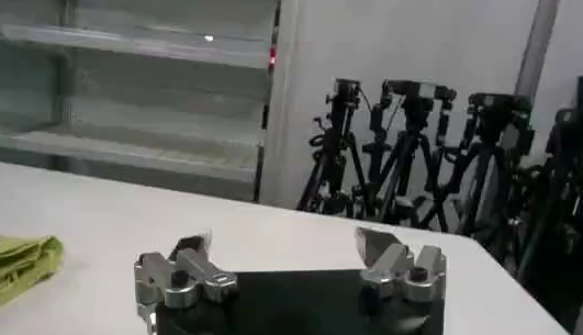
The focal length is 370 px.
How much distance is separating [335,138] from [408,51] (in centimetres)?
68.8

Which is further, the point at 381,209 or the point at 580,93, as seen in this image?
the point at 580,93

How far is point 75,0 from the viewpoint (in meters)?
1.472

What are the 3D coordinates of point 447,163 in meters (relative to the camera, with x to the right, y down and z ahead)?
(0.634, -0.018, 1.500)

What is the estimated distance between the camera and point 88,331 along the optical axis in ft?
1.051

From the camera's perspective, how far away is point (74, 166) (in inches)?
61.37

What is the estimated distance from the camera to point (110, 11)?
1481 mm

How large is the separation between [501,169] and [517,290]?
79.8cm

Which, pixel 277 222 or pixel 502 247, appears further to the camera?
pixel 502 247

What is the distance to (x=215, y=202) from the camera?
692 millimetres

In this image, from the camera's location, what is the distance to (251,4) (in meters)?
1.466

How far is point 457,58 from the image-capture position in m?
1.629

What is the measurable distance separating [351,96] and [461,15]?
829 mm

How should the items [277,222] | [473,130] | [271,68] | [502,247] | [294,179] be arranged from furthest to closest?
[294,179], [473,130], [502,247], [271,68], [277,222]

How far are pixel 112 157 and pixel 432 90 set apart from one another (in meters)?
1.117

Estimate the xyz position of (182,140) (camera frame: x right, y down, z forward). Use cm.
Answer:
(-44.5, -11.2, 147.0)

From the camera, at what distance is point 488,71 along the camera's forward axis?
1.640 m

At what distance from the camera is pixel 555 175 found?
1.262 metres

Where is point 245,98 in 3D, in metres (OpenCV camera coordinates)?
(-0.192, -0.287, 1.502)

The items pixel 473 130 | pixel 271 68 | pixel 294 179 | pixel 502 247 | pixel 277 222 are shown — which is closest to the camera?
pixel 277 222

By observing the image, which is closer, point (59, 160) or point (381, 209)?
point (381, 209)

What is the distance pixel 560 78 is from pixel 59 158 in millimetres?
2226

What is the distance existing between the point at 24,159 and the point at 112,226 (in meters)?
1.152
